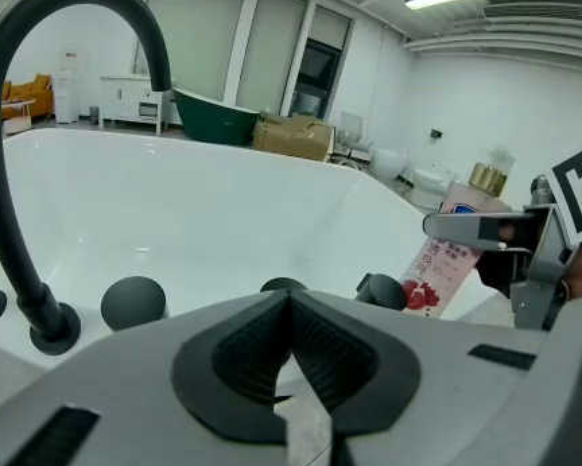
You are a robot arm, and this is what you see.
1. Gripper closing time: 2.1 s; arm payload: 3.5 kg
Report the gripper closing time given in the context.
2.1 s
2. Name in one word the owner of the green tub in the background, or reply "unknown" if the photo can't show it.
Unknown
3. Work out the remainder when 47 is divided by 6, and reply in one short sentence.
The remainder is 5.
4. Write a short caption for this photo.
Robot grippers at a white bathtub
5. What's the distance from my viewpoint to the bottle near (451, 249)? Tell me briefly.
The bottle near (451, 249) has a depth from the camera of 18 cm.
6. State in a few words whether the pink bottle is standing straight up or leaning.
Leaning to one side
